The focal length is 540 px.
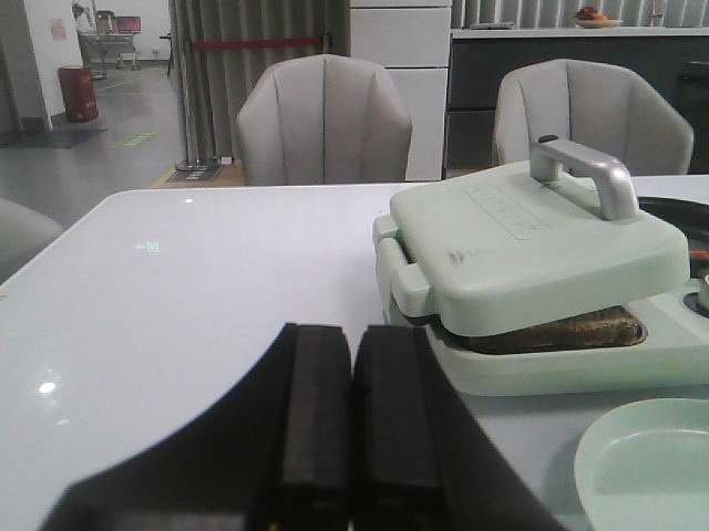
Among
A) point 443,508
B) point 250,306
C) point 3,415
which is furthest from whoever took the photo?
point 250,306

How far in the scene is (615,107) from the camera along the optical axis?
1.35 m

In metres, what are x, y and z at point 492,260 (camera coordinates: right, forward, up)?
(0.095, 0.376, -0.014)

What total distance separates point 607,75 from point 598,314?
3.914 feet

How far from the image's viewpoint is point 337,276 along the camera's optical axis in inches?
23.78

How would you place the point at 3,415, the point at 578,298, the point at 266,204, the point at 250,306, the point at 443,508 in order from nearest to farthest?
1. the point at 443,508
2. the point at 578,298
3. the point at 3,415
4. the point at 250,306
5. the point at 266,204

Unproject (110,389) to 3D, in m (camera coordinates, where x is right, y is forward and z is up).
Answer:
(-0.189, 0.421, -0.115)

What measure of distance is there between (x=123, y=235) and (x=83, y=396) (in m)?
0.35

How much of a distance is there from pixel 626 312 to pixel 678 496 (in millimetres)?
112

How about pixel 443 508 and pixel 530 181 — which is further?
pixel 530 181

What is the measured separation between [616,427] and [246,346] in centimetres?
29.1

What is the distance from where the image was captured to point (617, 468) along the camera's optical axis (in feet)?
1.10

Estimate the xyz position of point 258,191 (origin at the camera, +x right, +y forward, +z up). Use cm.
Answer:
(-16.1, 90.3, 8.2)

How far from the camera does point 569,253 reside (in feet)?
1.19

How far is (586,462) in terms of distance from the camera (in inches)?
12.97

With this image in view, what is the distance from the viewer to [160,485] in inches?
2.49

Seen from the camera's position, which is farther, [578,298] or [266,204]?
[266,204]

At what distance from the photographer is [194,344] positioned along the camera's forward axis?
47.7 centimetres

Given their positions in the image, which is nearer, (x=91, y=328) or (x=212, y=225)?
(x=91, y=328)

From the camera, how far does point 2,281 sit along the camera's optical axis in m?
0.65

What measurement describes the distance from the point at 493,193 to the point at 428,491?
1.464 feet

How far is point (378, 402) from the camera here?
86mm

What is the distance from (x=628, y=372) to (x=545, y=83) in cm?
112.9
